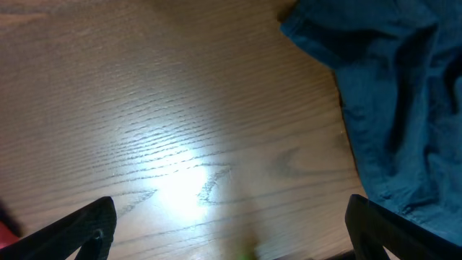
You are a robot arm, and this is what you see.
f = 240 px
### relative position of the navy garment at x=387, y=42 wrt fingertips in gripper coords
Right: 0.152 meters, up: 0.054 meters, forward: 0.168 meters.

